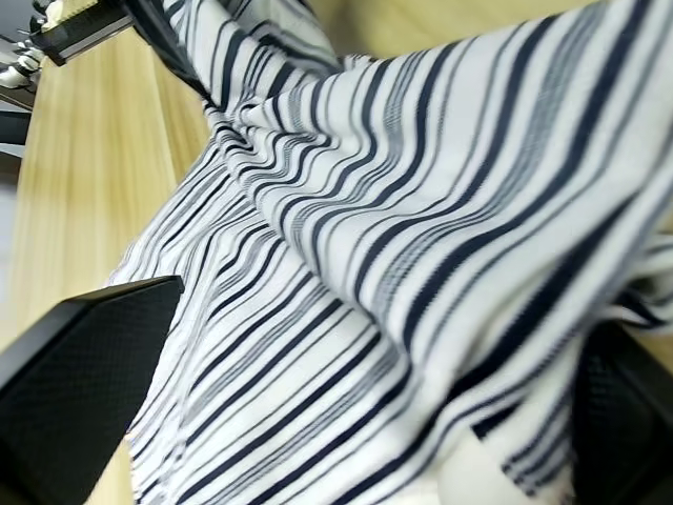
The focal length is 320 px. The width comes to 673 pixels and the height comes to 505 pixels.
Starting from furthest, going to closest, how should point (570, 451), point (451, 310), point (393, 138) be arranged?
point (393, 138) > point (451, 310) > point (570, 451)

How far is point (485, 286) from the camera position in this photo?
8.0 centimetres

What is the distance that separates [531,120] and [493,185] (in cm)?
2.0

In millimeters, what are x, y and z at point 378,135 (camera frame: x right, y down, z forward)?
(15, -52, 121)

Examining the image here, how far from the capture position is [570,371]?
0.216 ft

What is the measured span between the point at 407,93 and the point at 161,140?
0.806 ft

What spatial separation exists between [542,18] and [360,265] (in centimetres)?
9.0

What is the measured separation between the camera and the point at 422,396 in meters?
0.09

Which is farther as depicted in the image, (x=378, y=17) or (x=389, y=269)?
(x=378, y=17)

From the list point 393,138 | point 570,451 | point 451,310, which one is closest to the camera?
point 570,451

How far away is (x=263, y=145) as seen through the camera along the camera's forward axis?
0.17m

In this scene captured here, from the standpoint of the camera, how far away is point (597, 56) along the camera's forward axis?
0.08 meters

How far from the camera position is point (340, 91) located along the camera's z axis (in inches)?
5.07

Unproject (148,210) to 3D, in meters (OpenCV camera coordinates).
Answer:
(-0.155, -0.049, 0.258)

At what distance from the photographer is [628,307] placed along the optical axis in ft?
0.21

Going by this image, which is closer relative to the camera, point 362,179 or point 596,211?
point 596,211

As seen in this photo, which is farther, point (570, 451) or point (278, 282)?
point (278, 282)

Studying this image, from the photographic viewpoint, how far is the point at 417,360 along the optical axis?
87 mm

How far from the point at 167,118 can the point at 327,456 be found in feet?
0.97

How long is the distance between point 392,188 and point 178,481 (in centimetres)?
16.4

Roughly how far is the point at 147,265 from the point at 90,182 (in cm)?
23.6

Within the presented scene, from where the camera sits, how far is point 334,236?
11.4cm

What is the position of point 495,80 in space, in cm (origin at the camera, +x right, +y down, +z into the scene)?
(4.8, -5.9, 9.8)
